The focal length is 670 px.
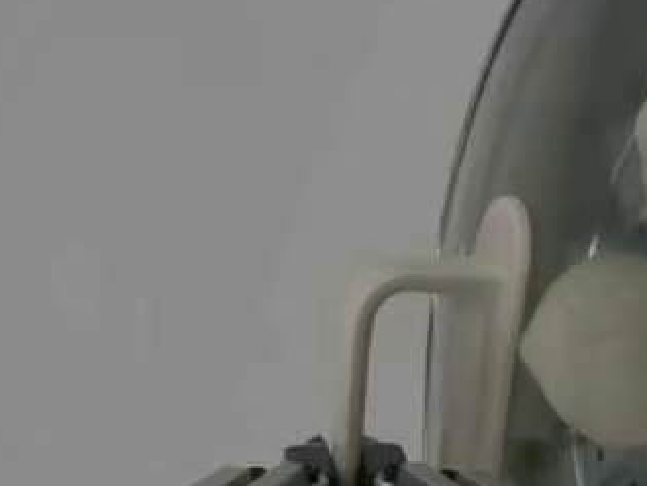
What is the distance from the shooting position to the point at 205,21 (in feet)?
1.564

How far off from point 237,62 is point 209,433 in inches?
10.97

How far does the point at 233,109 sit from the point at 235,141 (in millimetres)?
23

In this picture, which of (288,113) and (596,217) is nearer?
(596,217)

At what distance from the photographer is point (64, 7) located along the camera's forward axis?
0.465 metres

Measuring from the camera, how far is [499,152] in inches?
10.55

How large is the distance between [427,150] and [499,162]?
9.36 inches

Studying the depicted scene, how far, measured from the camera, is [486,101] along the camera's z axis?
0.256 m

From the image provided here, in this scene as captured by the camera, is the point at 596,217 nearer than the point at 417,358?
Yes

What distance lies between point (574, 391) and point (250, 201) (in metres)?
0.307

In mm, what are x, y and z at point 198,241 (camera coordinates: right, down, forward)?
(-92, 0, 494)

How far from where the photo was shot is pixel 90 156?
0.477 meters

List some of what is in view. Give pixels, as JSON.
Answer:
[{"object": "cream-white oblong handle", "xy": [358, 356]}]

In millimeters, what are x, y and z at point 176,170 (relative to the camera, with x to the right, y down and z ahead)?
(-106, -51, 486)

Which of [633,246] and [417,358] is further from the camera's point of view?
[417,358]

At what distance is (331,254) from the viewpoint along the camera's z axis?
50.7cm

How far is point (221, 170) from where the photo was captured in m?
0.490

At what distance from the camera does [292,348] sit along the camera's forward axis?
1.682 ft
